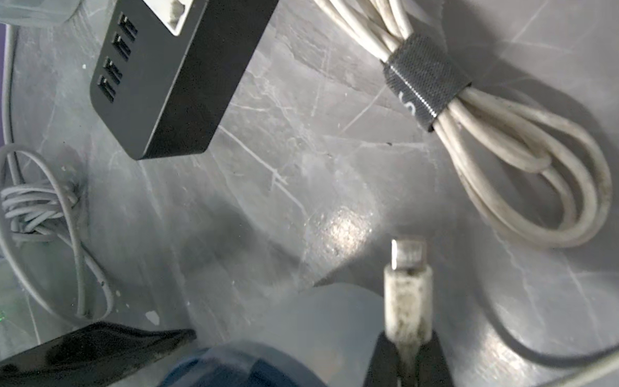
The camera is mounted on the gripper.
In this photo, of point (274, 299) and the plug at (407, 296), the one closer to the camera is the plug at (407, 296).
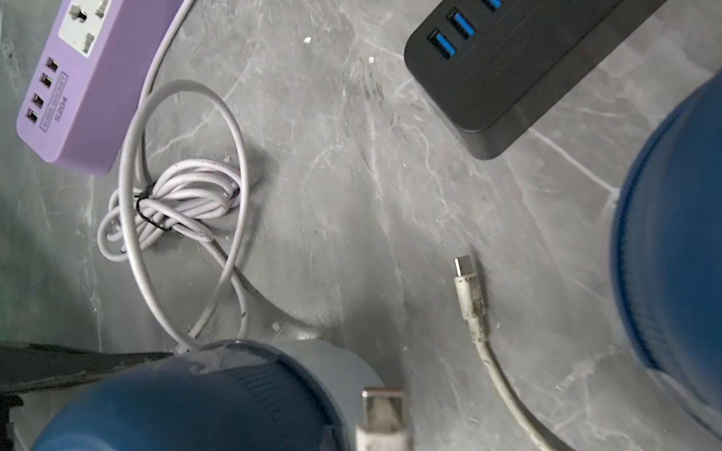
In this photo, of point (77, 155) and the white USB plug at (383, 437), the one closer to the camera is the white USB plug at (383, 437).
